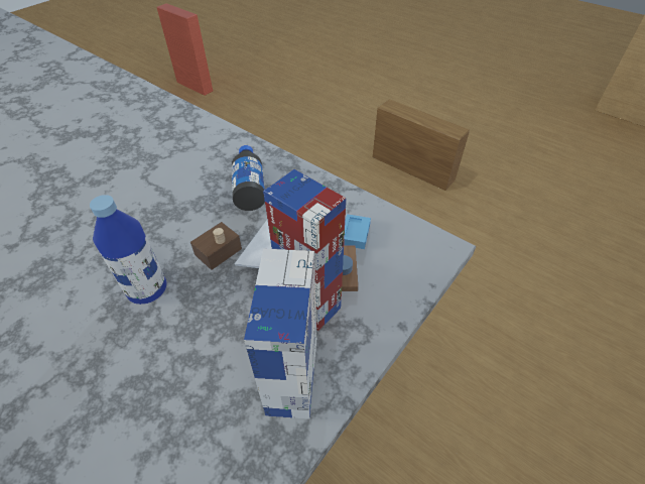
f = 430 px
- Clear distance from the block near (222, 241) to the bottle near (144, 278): 2.5 inches
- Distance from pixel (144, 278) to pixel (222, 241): 5.4 inches
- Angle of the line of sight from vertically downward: 42 deg
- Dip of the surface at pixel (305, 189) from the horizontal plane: 0 deg
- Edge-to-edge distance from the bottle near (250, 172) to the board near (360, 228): 6.2 inches
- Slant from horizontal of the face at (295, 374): 90 deg
